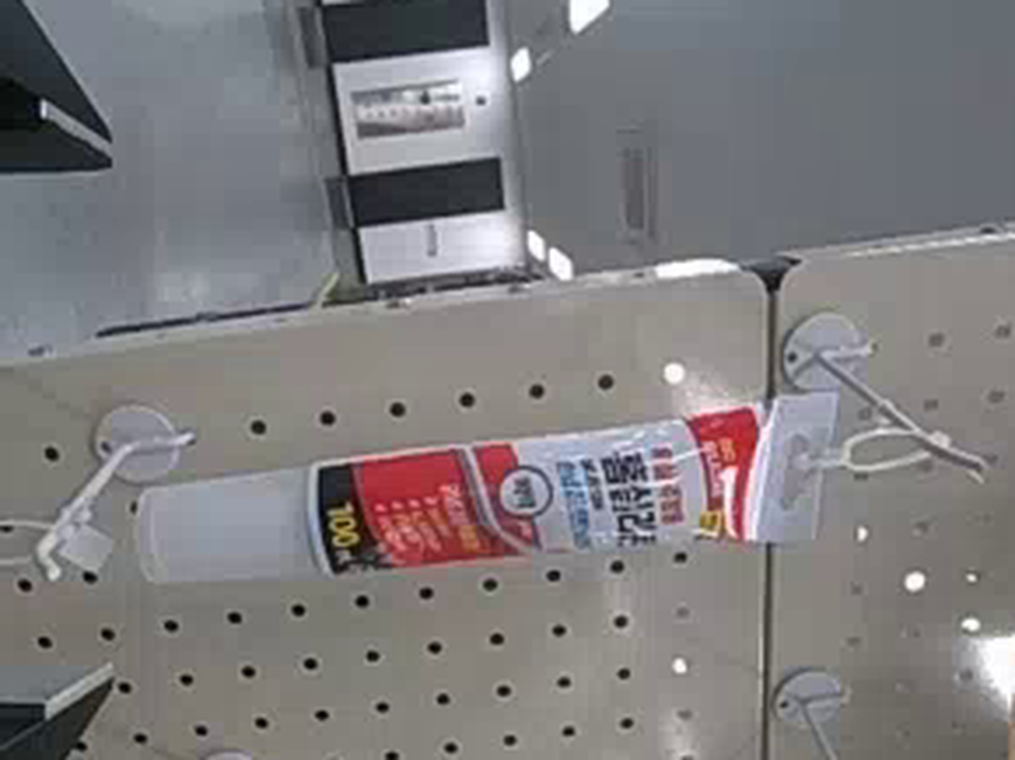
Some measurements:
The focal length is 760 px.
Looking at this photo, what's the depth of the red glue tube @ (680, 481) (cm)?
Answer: 21.9 cm.
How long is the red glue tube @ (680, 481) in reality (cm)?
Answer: 20.3 cm.
